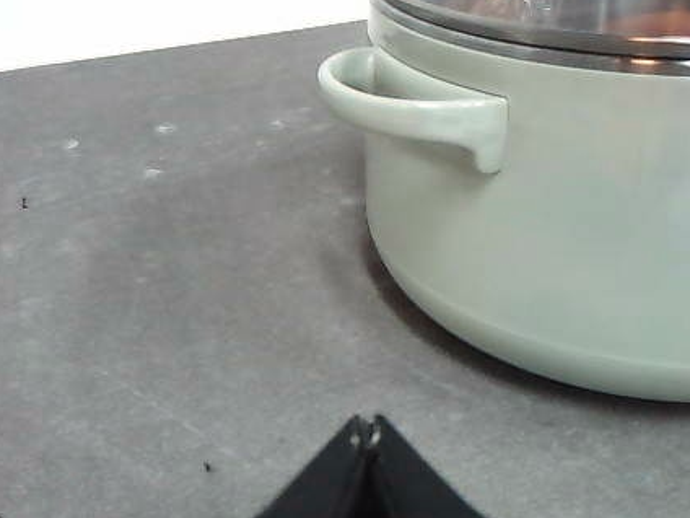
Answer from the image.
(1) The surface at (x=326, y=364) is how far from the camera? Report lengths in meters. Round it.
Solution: ~0.32 meters
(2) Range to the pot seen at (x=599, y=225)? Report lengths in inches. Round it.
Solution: ~9 inches
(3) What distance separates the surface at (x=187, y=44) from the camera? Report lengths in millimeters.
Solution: ~725 millimeters
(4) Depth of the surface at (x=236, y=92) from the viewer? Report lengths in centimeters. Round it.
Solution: ~60 centimeters
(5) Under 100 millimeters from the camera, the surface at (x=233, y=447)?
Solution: no
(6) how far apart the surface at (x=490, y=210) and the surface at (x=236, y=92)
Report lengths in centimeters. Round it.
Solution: ~40 centimeters
